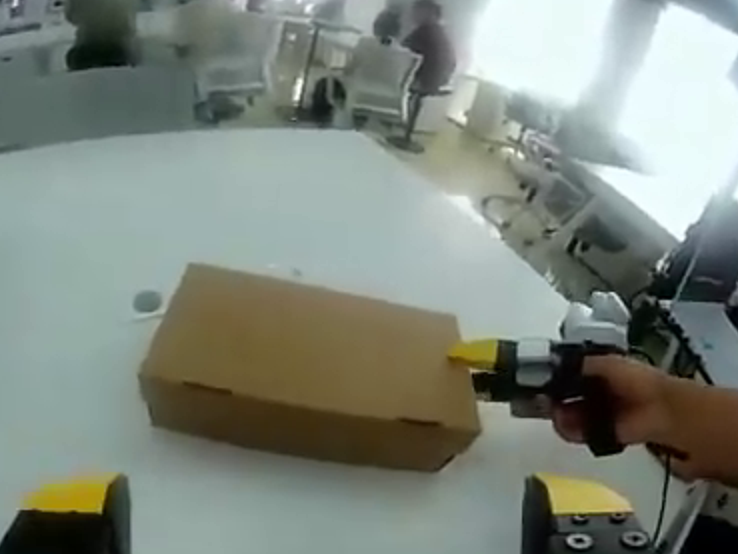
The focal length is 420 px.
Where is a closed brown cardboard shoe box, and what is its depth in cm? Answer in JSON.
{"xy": [307, 365], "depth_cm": 36.3}
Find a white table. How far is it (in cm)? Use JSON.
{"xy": [17, 353], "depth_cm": 39.1}
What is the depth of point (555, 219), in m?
2.173
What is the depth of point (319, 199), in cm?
79.0
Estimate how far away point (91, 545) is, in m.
0.070
